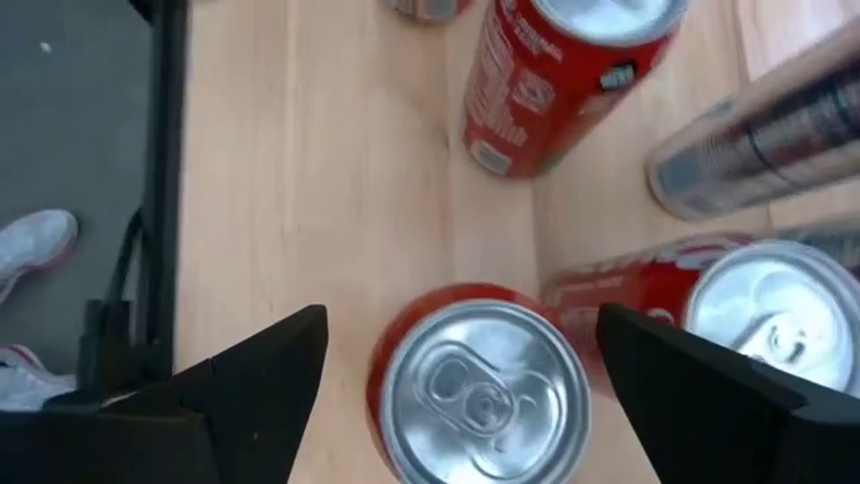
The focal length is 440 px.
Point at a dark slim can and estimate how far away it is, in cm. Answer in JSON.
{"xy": [759, 135], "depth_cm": 17.2}
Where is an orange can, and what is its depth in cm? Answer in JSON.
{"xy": [477, 383], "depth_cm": 11.0}
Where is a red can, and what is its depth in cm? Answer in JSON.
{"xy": [746, 309], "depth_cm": 11.6}
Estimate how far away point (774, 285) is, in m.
0.12
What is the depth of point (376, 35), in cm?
25.6
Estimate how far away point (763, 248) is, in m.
0.12
